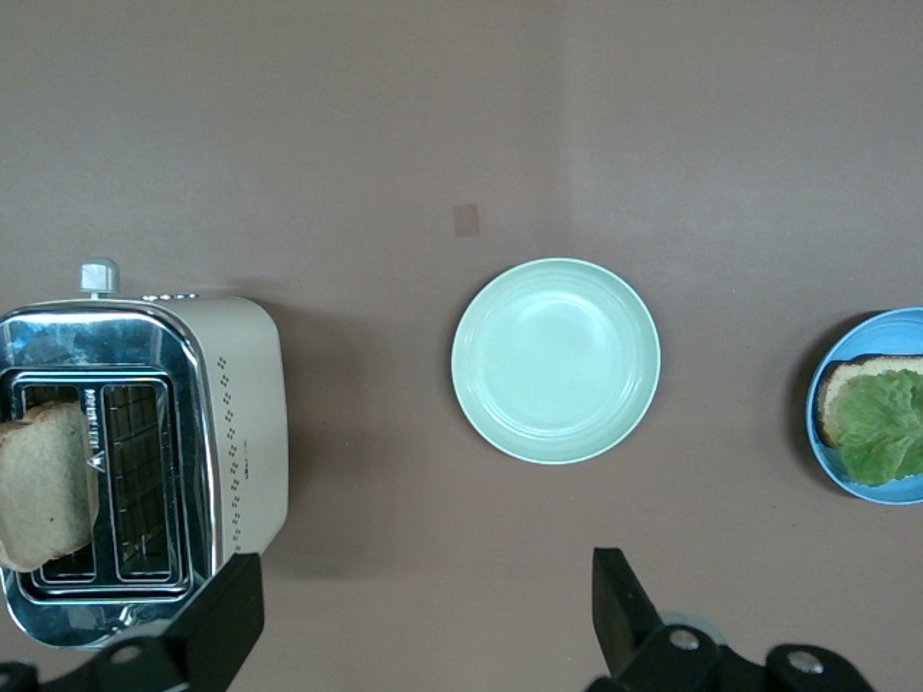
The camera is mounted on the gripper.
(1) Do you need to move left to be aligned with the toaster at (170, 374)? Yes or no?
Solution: Yes.
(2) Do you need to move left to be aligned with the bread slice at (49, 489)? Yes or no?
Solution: Yes.
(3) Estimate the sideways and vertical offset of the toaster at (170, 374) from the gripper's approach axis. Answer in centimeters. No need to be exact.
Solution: 18 left, 3 up
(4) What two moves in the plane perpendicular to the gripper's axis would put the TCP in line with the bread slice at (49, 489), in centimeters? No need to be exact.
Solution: 27 left, 5 down
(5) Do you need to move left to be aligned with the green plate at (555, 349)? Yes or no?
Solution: No.
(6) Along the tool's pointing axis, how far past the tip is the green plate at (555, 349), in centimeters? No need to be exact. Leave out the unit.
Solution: 39
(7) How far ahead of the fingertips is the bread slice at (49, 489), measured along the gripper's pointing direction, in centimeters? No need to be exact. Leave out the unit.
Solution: 20
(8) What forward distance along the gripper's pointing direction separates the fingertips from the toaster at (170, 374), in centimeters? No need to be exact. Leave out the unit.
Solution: 21
